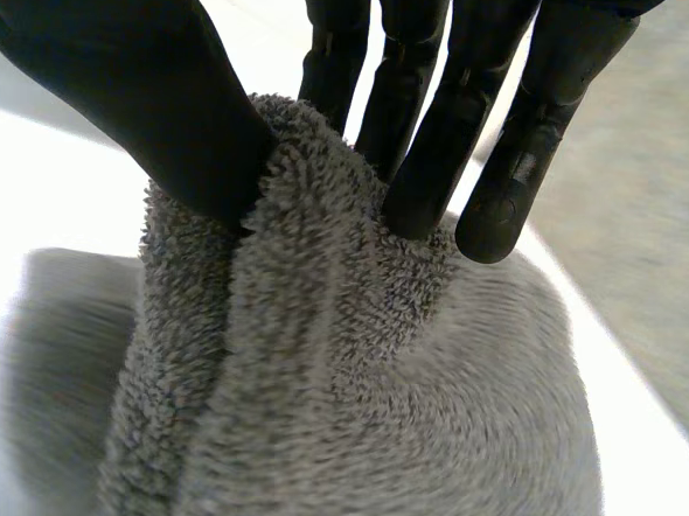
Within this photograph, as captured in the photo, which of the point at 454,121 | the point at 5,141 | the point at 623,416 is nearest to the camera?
the point at 454,121

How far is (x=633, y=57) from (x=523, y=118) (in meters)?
0.74

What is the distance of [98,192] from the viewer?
23.5 centimetres

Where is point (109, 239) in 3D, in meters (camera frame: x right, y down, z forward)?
(-0.113, -0.009, 0.219)

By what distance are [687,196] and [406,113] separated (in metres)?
0.62

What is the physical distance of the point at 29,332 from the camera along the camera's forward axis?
0.17 metres

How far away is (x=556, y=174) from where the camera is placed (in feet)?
2.44

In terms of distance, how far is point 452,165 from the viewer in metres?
0.12

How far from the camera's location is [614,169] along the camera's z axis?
0.67 metres

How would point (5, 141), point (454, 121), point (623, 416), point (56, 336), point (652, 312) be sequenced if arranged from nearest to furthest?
point (454, 121) → point (56, 336) → point (5, 141) → point (623, 416) → point (652, 312)

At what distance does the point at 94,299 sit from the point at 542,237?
2.270 ft

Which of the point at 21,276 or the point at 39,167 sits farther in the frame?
the point at 39,167

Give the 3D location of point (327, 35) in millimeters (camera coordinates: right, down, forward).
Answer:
(-5, -67, 137)

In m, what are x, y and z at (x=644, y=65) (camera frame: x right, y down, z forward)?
(0.446, -0.286, 0.673)

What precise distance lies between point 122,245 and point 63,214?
1.15 inches

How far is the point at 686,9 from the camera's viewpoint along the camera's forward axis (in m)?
0.65

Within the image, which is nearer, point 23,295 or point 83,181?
point 23,295

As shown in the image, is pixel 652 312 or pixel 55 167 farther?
pixel 652 312

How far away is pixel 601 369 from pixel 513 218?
510 mm

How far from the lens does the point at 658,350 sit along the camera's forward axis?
0.58 meters

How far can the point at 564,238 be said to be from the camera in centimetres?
70.9

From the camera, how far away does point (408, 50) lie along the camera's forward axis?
132 millimetres

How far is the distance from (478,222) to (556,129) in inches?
1.18
